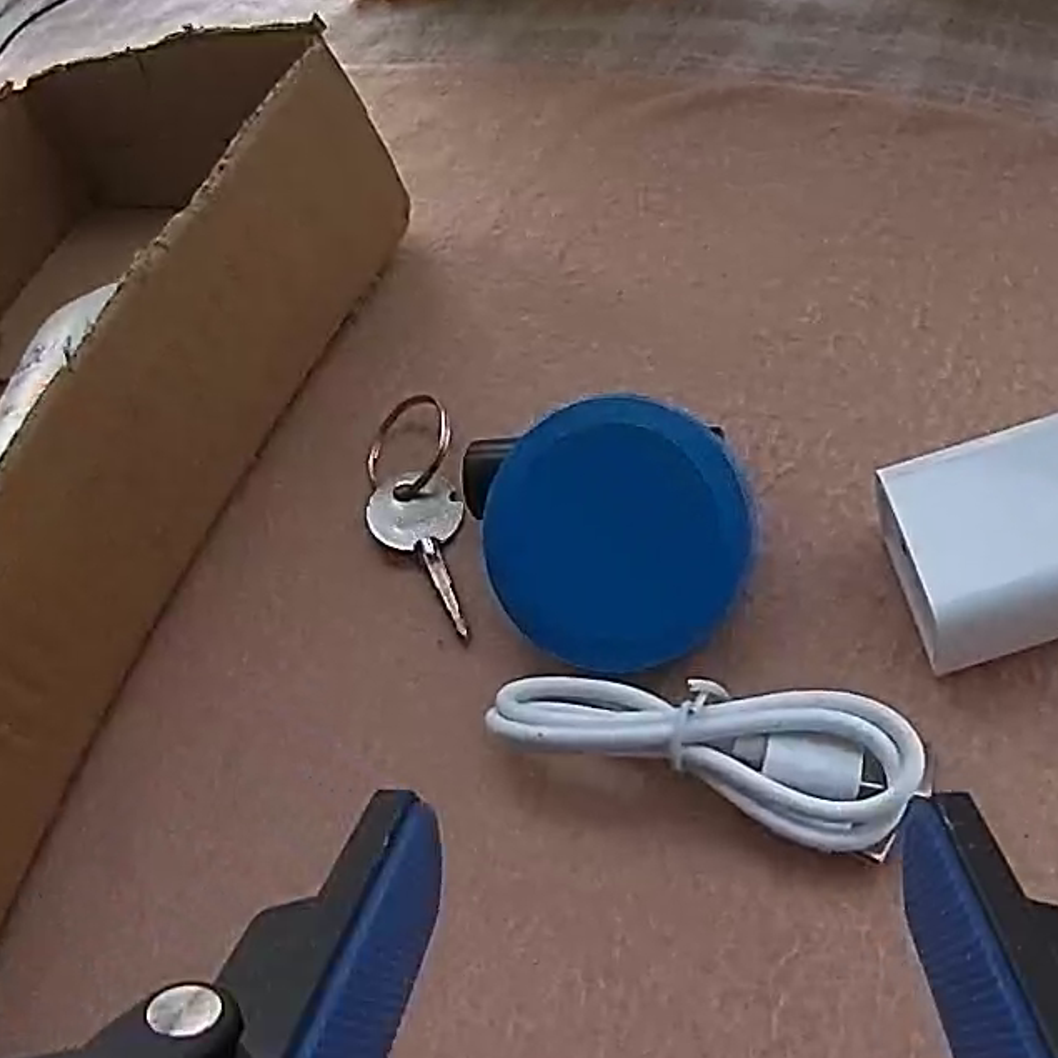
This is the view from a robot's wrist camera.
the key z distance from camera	21.4 centimeters
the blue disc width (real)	4.8 centimeters
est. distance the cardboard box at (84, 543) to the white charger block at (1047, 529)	18.4 centimeters
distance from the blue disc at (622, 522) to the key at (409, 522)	5.8 centimeters
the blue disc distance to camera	18.0 centimeters
